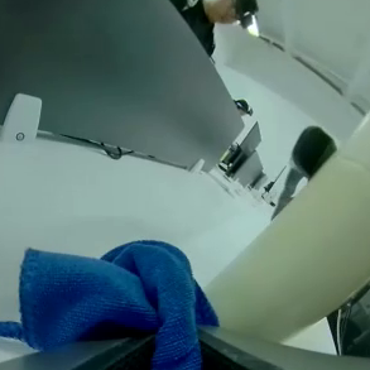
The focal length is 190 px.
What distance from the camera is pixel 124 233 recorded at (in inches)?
7.54

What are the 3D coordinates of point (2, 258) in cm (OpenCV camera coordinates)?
(-12.0, 4.1, 8.7)

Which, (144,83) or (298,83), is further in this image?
(298,83)

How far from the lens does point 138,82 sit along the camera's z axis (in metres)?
0.304

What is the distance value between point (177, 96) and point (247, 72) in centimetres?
436.9

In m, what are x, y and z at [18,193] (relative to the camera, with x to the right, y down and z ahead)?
(-0.151, 0.000, 0.140)

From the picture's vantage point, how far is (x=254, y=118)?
150.25 inches

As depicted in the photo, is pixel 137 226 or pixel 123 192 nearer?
pixel 137 226

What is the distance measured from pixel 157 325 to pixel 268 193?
1.939 meters

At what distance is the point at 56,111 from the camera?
231 mm

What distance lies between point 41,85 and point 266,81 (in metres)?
4.498

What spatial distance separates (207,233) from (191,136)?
0.986 feet

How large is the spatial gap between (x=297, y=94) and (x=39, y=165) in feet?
14.794

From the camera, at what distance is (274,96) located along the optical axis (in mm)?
3698

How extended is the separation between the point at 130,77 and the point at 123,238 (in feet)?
0.811

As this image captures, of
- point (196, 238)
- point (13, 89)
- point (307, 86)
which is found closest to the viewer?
point (13, 89)

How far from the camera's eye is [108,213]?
0.664 feet

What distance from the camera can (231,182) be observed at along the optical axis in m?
1.138

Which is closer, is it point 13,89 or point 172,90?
point 13,89

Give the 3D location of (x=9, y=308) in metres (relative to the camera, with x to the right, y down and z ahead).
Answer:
(-0.099, 0.064, 0.066)

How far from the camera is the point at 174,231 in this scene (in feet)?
0.867

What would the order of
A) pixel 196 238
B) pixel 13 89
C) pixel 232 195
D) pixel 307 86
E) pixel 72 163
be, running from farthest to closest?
pixel 307 86 → pixel 232 195 → pixel 196 238 → pixel 72 163 → pixel 13 89

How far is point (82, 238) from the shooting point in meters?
0.150
